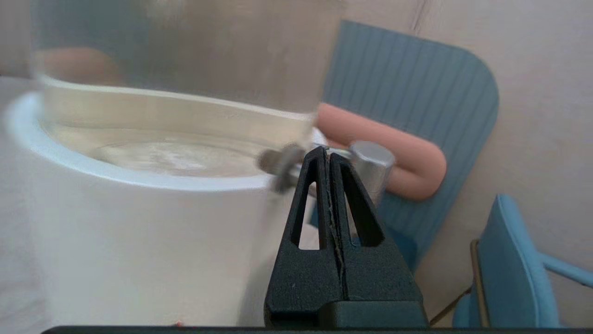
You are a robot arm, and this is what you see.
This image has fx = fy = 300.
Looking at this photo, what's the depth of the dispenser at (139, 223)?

around 17.2 cm

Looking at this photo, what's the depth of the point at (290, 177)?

around 20.6 cm

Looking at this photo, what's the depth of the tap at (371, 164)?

around 16.6 cm

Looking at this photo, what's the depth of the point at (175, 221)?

around 17.3 cm

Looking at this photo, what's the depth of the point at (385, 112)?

around 110.1 cm

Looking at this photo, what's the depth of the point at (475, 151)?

around 100.3 cm

